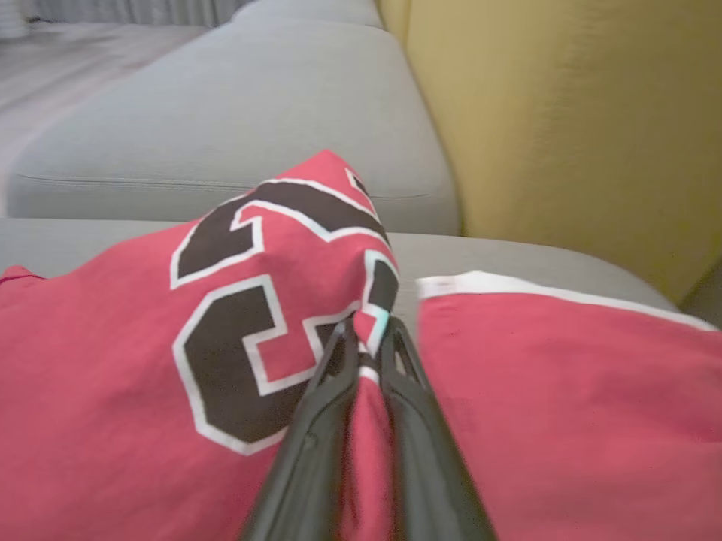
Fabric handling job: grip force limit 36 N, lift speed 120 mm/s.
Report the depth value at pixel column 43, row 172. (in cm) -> Depth: 40.8 cm.
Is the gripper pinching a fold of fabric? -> Yes, it is.
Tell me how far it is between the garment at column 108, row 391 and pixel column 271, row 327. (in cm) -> I get 4.4 cm.
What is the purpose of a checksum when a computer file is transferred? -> A checksum helps to verify that the file was not altered or corrupted during the transfer.
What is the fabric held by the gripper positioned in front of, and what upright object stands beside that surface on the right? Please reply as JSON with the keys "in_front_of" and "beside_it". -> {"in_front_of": "grey cushioned seat", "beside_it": "yellow upright backrest"}
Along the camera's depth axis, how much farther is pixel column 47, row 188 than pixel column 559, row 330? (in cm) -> 24.7 cm farther.
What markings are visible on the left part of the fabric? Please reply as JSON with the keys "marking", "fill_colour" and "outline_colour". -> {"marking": "large block-style characters", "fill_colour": "black", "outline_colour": "white"}
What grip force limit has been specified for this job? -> The specified grip force limit is 36 N.
